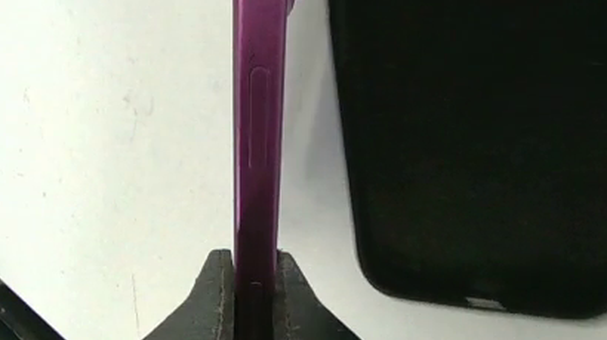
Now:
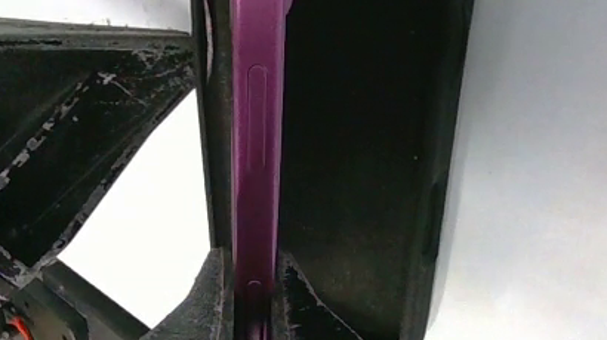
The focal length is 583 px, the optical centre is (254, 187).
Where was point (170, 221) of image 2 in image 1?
[122, 273]
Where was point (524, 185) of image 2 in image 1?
[386, 299]
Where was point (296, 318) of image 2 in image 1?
on the gripper
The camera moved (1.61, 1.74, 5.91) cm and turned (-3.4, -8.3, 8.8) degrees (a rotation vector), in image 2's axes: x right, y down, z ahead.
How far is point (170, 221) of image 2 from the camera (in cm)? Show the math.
Same point in image 1: (122, 273)
Lens distortion: small
Corrected for the turn = (122, 273) rotated by (3.4, 8.3, -8.8) degrees = (220, 249)
Disparity in x = 220 - 170 = 50 px
Pixels from centre = 220 - 254 = -34 px
Depth = (focal length × move right - pixels from centre × move ahead) / disparity = (583 × 1.61 - (-34) × 5.91) / 50 = (938.63 - (-200.94)) / 50 = 1139.57 / 50 = 22.8 cm
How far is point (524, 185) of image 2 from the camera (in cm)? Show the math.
Same point in image 1: (386, 299)
Lens distortion: small
Corrected for the turn = (386, 299) rotated by (3.4, 8.3, -8.8) degrees = (490, 239)
Disparity in y = 239 - 185 = 54 px
Pixels from centre = 239 - 187 = 52 px
Depth = (focal length × move down - pixels from centre × move ahead) / disparity = (583 × 1.74 - 52 × 5.91) / 54 = (1014.42 - 307.32) / 54 = 707.1 / 54 = 13.1 cm
